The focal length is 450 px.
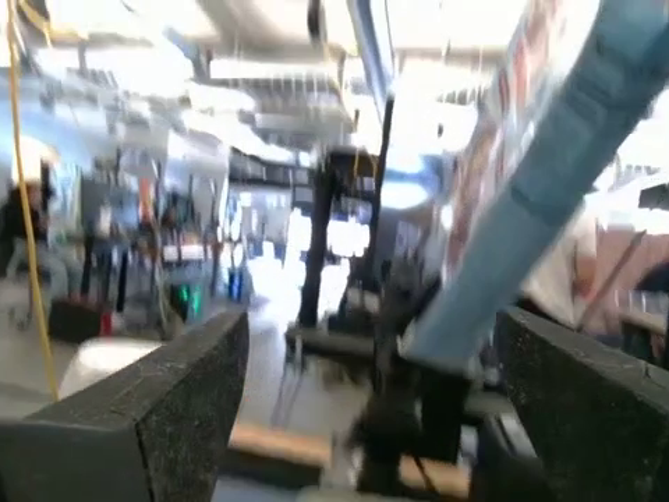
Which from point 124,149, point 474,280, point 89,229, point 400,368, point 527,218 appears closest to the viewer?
point 527,218

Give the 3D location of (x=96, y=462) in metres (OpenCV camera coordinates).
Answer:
(-0.027, 0.024, 0.050)

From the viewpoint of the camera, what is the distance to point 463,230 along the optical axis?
0.341 metres

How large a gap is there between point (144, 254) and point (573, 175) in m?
4.695

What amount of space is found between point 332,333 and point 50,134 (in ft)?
16.562

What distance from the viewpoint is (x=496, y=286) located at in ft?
0.963

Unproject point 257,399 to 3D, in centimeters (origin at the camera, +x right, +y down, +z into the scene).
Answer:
(-53.9, 103.3, 312.4)

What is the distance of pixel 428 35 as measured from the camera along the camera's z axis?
13.060 feet

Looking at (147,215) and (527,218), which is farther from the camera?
(147,215)

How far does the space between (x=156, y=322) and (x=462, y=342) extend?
14.763 feet

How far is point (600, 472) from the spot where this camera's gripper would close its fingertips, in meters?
0.053

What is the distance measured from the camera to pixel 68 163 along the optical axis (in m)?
4.900

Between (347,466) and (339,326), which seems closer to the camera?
(347,466)

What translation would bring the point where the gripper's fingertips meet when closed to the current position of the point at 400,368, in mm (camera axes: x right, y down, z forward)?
(64, 111, 394)

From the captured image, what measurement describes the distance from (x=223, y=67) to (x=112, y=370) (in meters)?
3.475

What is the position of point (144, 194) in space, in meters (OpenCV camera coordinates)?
(-1.958, -0.581, 4.622)

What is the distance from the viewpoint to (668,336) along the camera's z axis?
592mm

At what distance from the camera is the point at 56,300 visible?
3.673m

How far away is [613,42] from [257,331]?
197.70 inches

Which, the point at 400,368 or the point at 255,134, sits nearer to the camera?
the point at 400,368

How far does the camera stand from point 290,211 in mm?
5307

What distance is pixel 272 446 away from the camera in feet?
2.465

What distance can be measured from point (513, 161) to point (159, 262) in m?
4.655

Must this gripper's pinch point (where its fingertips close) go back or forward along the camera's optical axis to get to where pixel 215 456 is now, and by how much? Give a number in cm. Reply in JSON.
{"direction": "back", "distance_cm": 2.3}

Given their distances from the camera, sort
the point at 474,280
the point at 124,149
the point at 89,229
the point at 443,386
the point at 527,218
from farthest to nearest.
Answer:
the point at 124,149, the point at 89,229, the point at 443,386, the point at 474,280, the point at 527,218

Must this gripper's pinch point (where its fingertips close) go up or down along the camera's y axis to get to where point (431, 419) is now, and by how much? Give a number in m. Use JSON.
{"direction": "down", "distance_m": 0.337}

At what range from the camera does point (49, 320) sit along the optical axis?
3.680 meters
